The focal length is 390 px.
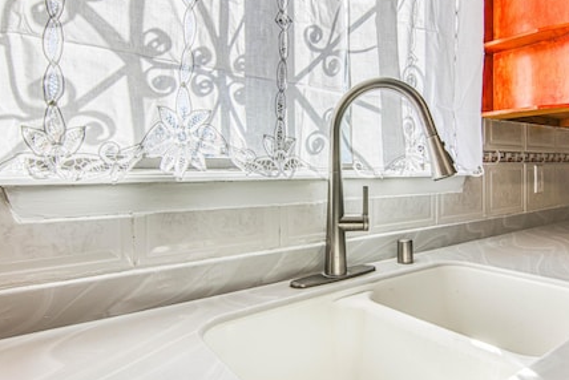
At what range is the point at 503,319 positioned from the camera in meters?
0.86

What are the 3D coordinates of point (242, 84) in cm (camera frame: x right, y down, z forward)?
(-8, -20, 74)

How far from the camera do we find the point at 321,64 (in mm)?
838

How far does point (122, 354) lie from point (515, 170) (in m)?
1.47

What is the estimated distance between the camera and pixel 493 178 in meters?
1.35

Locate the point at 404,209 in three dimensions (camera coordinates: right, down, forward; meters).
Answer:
(0.35, 0.05, 1.08)

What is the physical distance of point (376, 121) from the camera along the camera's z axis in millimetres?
923

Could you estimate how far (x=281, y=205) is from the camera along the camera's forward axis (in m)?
0.86

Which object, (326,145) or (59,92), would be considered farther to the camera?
(326,145)

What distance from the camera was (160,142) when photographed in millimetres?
665

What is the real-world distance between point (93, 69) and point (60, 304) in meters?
0.37

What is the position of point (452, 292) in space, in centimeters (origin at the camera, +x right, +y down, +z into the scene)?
(43, 26, 95)

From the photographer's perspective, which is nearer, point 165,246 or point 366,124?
point 165,246

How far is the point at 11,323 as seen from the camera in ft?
2.05

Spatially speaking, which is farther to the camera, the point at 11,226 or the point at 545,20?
the point at 545,20

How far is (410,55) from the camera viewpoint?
38.8 inches

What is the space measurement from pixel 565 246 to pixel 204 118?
44.8 inches

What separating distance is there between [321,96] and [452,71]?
1.66 feet

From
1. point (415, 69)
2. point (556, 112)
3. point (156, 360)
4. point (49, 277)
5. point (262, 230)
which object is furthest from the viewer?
point (556, 112)

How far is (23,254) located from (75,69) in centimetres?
28

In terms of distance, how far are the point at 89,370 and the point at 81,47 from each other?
17.8 inches

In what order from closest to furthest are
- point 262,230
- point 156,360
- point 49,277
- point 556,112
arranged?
point 156,360, point 49,277, point 262,230, point 556,112

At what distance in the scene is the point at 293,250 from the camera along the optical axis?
2.85ft
